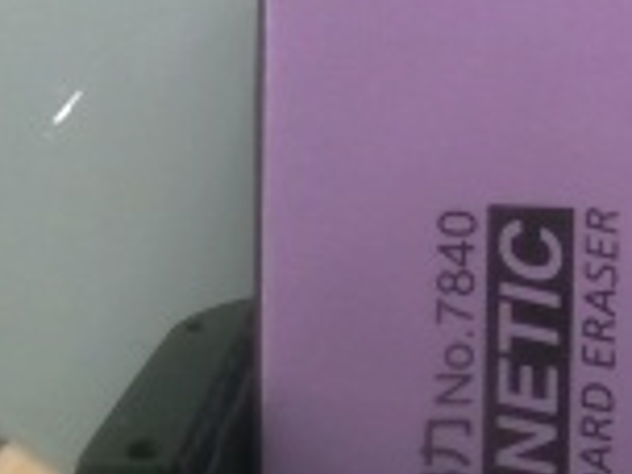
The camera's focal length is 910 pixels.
### the depth at the purple magnetic whiteboard eraser at (517,293)?
a. 0.084 m
b. 0.138 m
a

### In terms of distance to the camera, which is greater: the spot at (226,239) or the spot at (571,367)?
a. the spot at (571,367)
b. the spot at (226,239)
b

### How far away from the viewer does the spot at (496,68) sit?
a. 0.084 m
b. 0.053 m
a

